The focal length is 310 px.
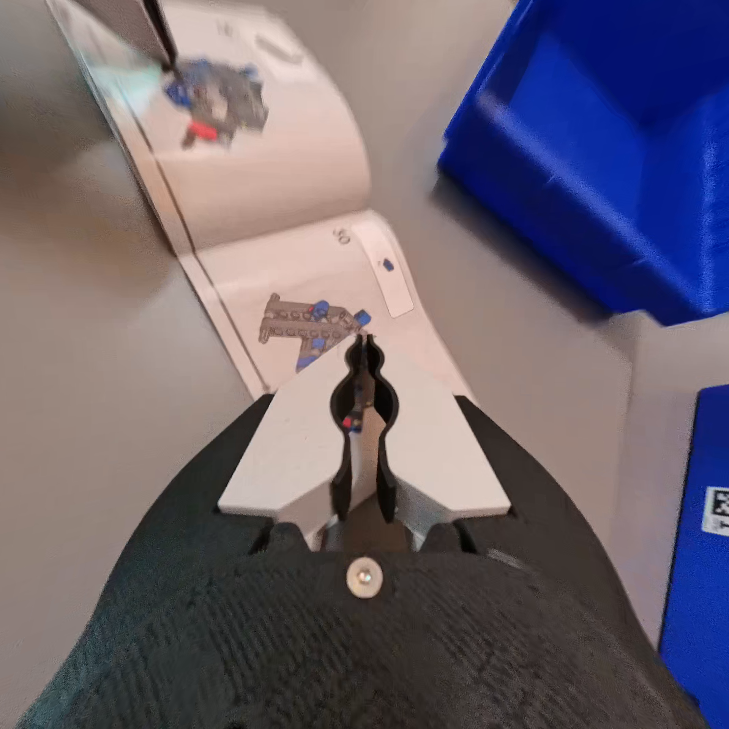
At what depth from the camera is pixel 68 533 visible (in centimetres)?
10.2

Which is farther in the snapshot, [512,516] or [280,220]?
[280,220]

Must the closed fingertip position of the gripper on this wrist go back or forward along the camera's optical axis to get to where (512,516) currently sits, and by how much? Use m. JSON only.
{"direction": "back", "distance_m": 0.090}

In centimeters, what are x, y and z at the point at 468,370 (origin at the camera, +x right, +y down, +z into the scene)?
(6.1, 0.3, 18.0)

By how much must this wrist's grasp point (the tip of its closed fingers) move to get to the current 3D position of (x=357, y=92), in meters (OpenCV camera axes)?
(-0.005, -0.160, 0.043)

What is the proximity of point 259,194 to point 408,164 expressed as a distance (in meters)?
0.108

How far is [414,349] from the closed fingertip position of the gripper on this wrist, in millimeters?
33

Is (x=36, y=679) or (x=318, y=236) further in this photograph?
(x=318, y=236)

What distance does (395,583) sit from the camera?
0.161 ft

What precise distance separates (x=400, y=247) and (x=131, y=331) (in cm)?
13.9

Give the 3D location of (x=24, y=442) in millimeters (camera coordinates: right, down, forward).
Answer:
(-114, 26, 103)

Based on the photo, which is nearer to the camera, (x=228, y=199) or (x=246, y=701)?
(x=246, y=701)

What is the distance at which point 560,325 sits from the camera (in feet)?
0.718

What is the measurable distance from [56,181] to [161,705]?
174 mm

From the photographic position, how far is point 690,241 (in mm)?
227

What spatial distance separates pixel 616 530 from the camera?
236mm

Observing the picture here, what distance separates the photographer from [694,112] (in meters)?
0.297

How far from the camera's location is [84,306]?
0.385 ft

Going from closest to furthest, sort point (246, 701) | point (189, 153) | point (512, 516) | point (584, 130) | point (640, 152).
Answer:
point (246, 701) < point (512, 516) < point (189, 153) < point (584, 130) < point (640, 152)

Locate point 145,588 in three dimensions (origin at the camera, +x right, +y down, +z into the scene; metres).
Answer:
(-0.037, 0.038, 0.051)

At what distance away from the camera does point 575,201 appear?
174mm

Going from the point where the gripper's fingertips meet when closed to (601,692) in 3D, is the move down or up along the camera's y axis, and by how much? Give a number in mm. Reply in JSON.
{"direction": "down", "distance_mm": 56}

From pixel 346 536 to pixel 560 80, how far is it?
1.408ft

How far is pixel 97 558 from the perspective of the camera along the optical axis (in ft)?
0.339

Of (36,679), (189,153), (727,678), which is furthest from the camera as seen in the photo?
(727,678)

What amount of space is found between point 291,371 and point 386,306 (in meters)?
0.062

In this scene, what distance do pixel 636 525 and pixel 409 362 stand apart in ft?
0.904
